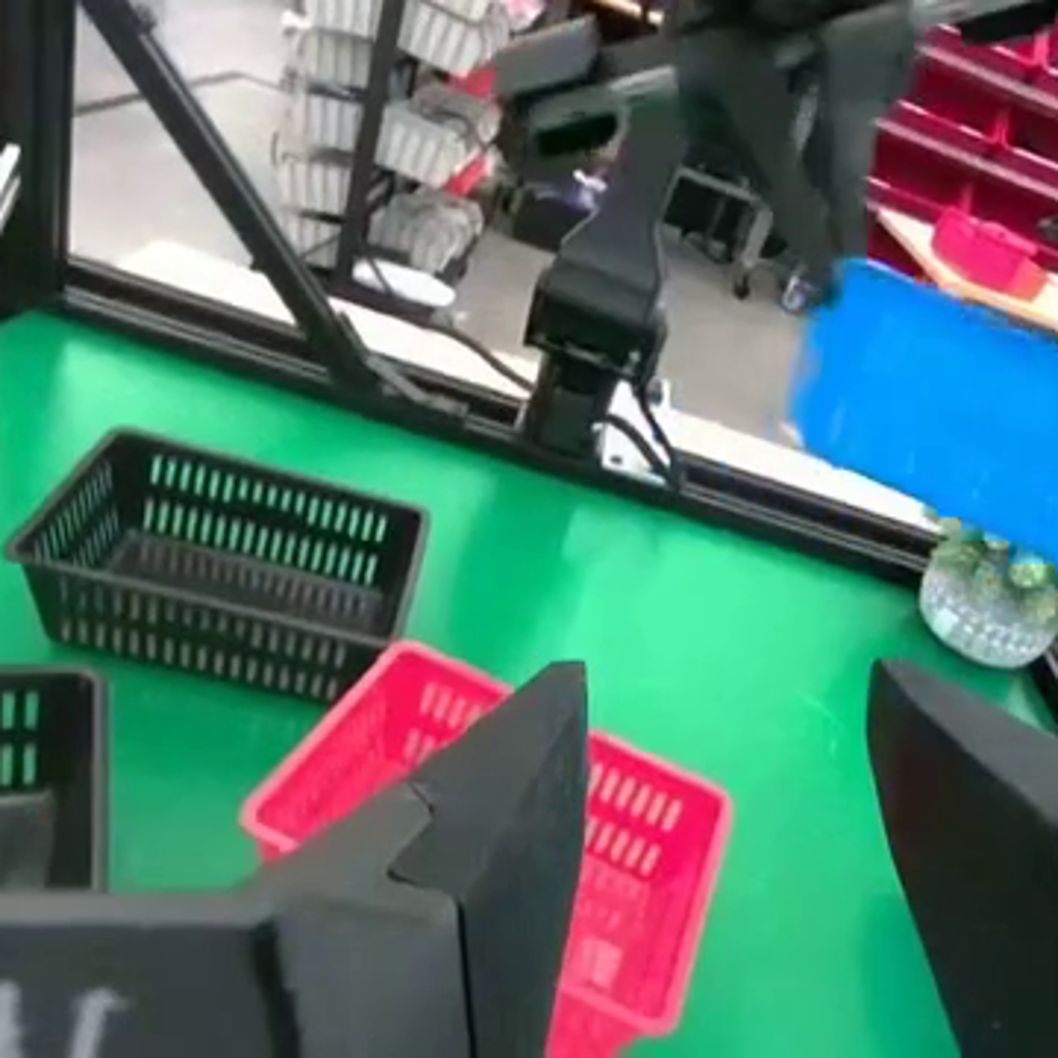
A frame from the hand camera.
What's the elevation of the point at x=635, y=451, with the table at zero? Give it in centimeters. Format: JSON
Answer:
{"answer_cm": 1.9}
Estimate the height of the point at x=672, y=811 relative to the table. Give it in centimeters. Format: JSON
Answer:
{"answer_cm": 4.3}
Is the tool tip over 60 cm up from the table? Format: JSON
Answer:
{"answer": false}
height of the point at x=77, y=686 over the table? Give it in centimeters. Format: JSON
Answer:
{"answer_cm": 5.3}
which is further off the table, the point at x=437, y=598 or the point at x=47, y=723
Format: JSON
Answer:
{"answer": "point at x=47, y=723"}
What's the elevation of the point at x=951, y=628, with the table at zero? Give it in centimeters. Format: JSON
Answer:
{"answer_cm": 1.8}
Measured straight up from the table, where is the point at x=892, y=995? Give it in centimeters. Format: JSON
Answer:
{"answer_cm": 0.0}
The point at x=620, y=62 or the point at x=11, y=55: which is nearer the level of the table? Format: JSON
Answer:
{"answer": "point at x=11, y=55"}
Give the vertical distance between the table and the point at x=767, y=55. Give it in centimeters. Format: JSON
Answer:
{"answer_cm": 30.2}
